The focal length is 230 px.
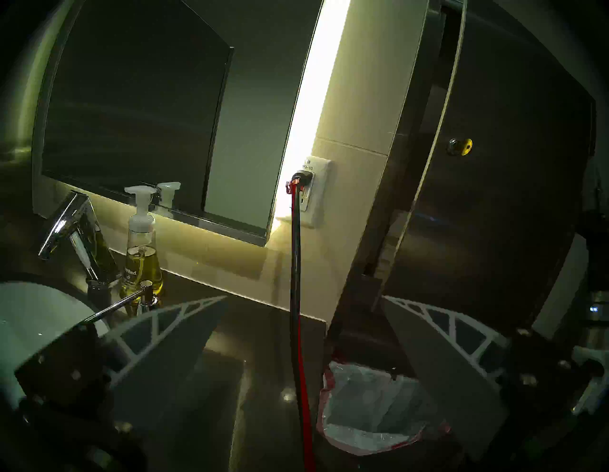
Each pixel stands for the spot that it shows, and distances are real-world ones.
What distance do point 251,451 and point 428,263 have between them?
15.40 inches

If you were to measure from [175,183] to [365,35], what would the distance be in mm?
389

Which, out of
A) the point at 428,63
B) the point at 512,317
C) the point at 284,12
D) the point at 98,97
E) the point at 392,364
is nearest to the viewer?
the point at 284,12

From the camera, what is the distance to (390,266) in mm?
415

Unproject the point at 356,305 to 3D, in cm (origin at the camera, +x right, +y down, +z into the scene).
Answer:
(10.5, 13.5, 45.1)

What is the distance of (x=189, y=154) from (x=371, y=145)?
0.293 m

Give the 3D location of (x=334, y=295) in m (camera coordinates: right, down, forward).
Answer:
(0.060, 0.115, 0.449)

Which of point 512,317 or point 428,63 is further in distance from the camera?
point 512,317

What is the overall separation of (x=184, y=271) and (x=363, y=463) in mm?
529

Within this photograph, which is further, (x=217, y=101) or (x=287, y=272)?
(x=287, y=272)

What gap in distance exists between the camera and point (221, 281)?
475 millimetres

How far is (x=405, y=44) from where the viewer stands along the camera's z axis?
31.0cm

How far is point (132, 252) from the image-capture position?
36.4 cm

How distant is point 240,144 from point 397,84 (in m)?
0.260

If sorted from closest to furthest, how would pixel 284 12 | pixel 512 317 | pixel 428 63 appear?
pixel 284 12 < pixel 428 63 < pixel 512 317

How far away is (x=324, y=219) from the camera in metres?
0.408

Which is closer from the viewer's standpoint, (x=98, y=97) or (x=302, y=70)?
(x=302, y=70)

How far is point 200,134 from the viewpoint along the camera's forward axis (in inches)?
13.42

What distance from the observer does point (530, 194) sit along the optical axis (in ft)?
1.108

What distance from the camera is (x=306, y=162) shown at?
1.246ft

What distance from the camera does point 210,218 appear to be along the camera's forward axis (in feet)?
1.237

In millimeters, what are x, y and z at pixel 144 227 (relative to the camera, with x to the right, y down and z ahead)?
(-262, -16, 357)
